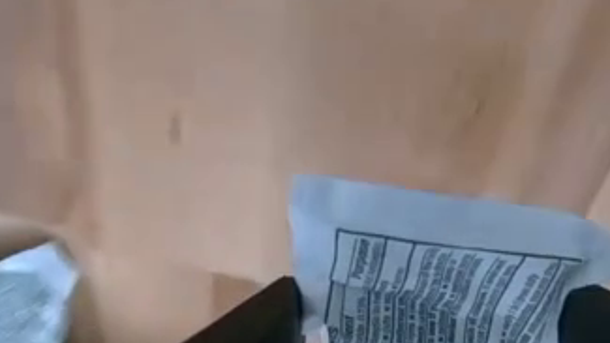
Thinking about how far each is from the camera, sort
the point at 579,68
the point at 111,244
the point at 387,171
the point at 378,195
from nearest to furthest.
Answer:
the point at 378,195 → the point at 579,68 → the point at 387,171 → the point at 111,244

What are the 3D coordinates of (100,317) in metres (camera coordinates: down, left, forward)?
(0.041, 0.057, 0.177)

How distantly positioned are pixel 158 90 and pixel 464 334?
0.256 feet

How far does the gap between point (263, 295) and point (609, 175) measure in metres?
0.076

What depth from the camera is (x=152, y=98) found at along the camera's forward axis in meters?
0.132

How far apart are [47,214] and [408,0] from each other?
0.103 metres

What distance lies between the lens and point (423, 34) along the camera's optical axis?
0.112m

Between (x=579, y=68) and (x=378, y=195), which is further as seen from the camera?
(x=579, y=68)

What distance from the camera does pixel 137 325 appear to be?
17.6cm

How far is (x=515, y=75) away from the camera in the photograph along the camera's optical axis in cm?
11.3

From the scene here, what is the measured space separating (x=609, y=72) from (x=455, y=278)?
0.167ft

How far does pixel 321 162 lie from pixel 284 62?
2.4cm

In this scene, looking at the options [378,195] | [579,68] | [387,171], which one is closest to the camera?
[378,195]

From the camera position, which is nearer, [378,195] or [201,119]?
[378,195]

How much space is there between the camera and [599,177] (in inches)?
4.77

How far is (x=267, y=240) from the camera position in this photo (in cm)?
14.8

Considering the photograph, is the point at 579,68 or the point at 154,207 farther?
the point at 154,207

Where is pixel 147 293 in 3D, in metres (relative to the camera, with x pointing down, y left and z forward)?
(0.033, 0.042, 0.167)

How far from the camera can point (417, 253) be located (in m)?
0.092

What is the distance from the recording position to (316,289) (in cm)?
9.8

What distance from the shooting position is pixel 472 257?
91 millimetres

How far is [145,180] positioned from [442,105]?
0.229 ft

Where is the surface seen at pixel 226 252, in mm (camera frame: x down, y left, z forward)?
(20, 19, 153)
